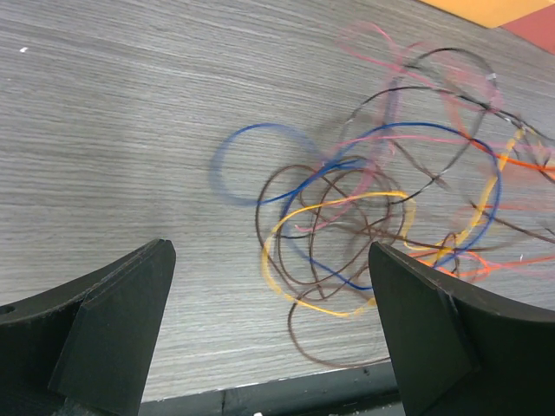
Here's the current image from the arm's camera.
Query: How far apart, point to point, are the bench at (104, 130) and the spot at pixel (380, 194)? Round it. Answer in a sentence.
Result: The distance separating the bench at (104, 130) and the spot at pixel (380, 194) is roughly 22 centimetres.
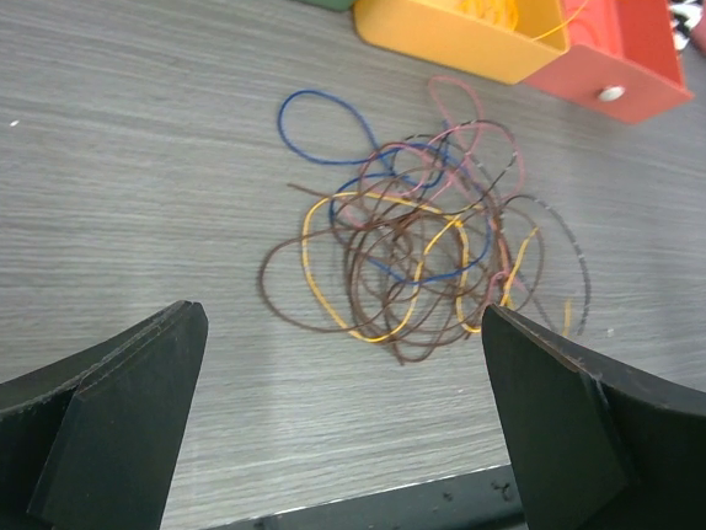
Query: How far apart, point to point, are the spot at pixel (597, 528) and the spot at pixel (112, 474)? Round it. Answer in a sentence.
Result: The distance separating the spot at pixel (597, 528) and the spot at pixel (112, 474) is roughly 9 centimetres.
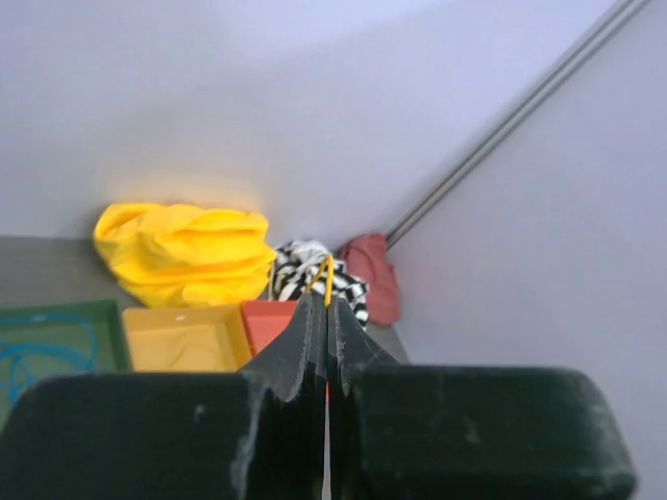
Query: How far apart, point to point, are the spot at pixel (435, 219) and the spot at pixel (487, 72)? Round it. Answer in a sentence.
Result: The distance separating the spot at pixel (435, 219) and the spot at pixel (487, 72) is roughly 36 centimetres.
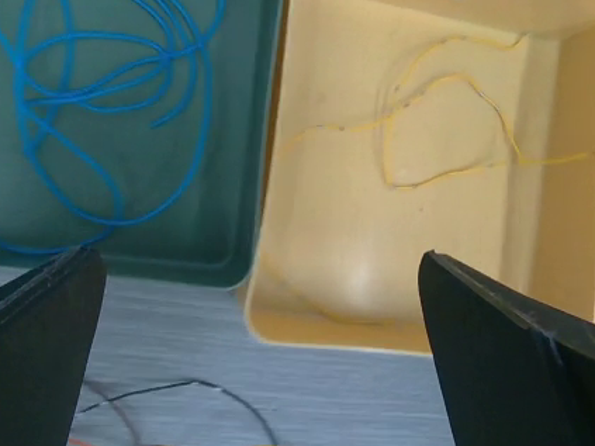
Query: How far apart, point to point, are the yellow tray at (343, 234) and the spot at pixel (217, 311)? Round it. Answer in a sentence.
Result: The distance separating the yellow tray at (343, 234) and the spot at pixel (217, 311) is roughly 8 centimetres.
